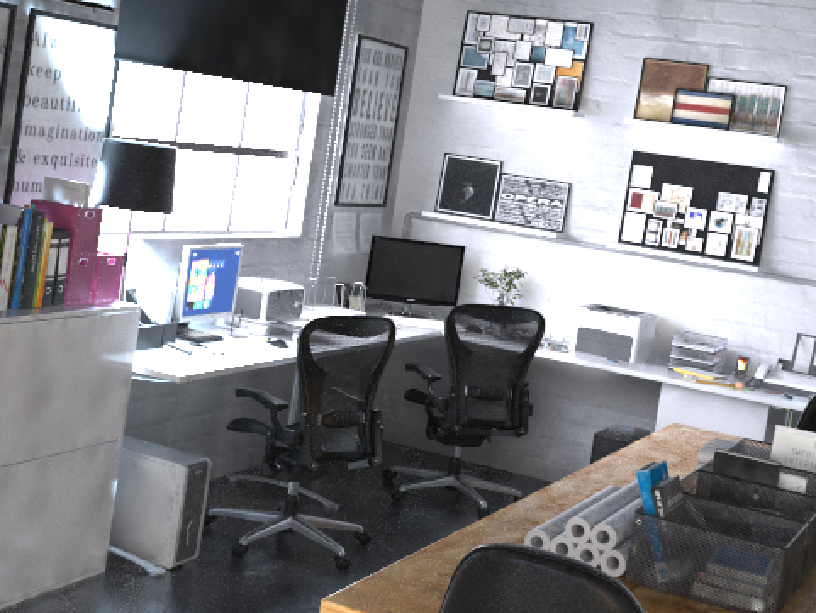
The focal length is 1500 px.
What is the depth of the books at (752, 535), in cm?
354.8
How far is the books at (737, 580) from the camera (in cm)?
325.0
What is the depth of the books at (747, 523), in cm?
354.9
